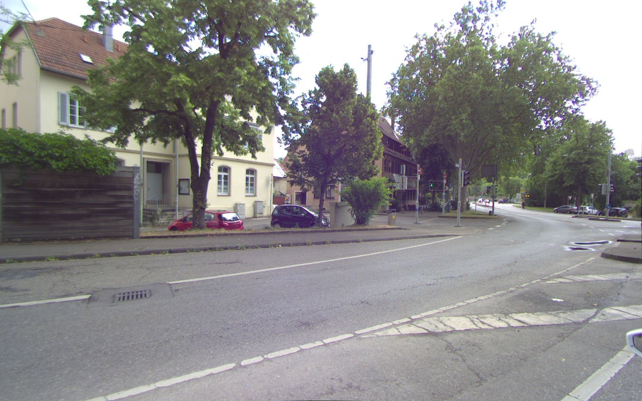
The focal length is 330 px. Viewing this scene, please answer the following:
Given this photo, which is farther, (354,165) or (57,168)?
(354,165)

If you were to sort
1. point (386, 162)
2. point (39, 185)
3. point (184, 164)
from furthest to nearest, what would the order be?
point (386, 162) → point (184, 164) → point (39, 185)

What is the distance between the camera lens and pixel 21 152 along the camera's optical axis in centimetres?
828

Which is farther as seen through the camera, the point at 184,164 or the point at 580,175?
the point at 580,175

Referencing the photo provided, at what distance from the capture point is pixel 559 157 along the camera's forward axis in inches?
2598

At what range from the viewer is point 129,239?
30.2ft

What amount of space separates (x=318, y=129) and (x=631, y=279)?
10220 mm

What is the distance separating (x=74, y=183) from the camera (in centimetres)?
907

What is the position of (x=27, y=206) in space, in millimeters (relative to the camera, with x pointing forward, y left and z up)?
(8571, 7694, -88)

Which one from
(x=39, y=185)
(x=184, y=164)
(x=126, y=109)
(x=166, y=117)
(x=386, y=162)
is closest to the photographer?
(x=39, y=185)

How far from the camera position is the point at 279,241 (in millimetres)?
10094

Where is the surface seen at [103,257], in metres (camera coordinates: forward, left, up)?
(7.40, 4.95, -1.18)

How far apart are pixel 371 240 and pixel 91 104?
10.2 m

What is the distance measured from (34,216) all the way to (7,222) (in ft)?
1.80

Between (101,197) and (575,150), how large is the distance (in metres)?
78.8

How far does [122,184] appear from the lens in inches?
380

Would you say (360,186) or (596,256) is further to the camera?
(360,186)

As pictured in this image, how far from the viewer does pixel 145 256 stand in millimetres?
7635

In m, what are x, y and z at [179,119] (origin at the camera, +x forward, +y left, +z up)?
(13.30, 5.84, 3.23)

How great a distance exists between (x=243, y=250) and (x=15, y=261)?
4.61 meters

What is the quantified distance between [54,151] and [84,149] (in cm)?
66

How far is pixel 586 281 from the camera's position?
20.7ft

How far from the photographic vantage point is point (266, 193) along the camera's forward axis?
28949mm
